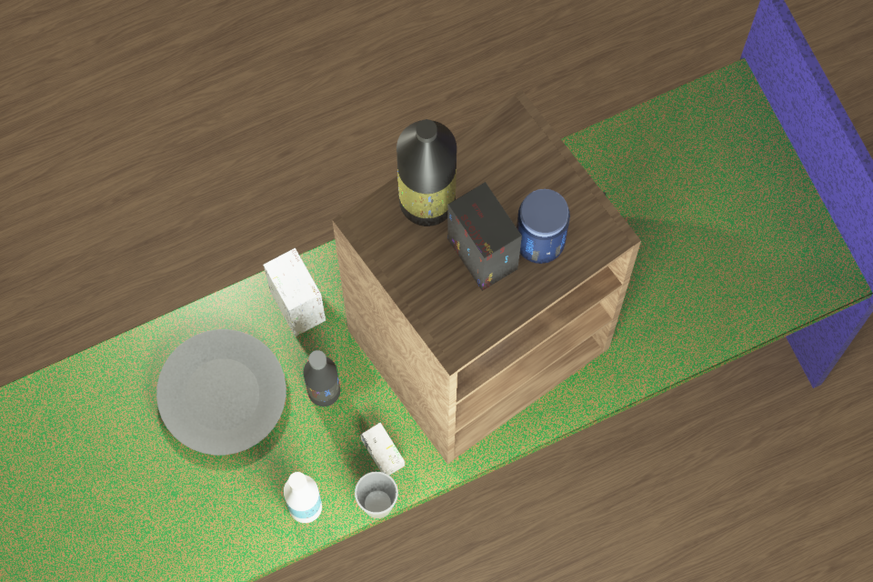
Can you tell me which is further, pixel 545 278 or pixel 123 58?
pixel 123 58

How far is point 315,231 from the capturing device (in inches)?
189.70

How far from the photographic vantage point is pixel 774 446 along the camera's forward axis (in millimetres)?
4683

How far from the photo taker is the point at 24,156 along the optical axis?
15.968ft

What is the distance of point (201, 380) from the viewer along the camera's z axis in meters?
4.000

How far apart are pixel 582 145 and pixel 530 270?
0.800 metres

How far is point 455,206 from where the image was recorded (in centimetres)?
323.1

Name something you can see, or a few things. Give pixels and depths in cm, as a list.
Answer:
- bottle (321, 379): 383.5 cm

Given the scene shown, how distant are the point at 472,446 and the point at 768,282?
0.632 m

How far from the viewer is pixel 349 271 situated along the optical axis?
11.721 feet

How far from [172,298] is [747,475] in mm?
1299

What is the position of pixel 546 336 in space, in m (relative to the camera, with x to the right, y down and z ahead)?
(0.179, 0.075, 3.573)

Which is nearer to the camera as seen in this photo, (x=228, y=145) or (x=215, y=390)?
(x=215, y=390)

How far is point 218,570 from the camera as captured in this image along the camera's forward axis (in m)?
3.906

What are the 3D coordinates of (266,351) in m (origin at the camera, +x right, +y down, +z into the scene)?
(-0.309, 0.110, 3.996)

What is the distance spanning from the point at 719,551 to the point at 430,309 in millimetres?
1487

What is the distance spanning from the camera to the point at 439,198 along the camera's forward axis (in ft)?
10.787

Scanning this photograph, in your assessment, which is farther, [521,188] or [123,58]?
[123,58]
